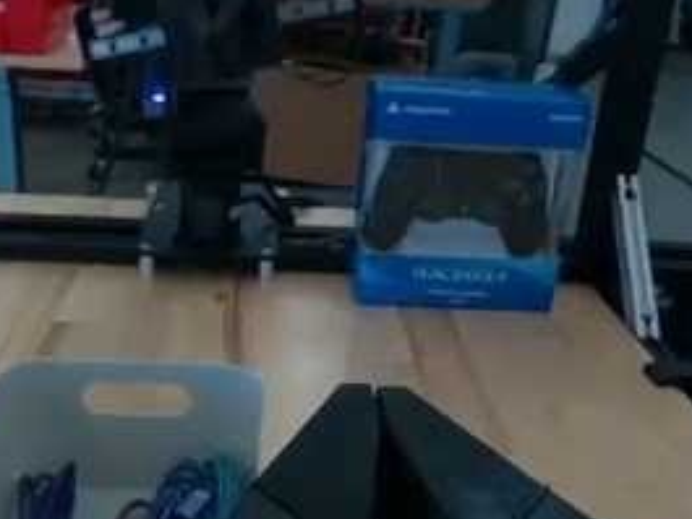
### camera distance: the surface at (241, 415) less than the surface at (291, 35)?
Yes

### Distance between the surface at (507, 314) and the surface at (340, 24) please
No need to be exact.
31 cm

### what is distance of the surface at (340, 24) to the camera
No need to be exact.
58 cm

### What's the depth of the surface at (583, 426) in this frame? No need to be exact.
59 cm

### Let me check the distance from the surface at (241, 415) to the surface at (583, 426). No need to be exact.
26 cm

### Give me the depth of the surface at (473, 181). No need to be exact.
73 cm

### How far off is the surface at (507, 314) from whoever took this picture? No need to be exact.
75 cm

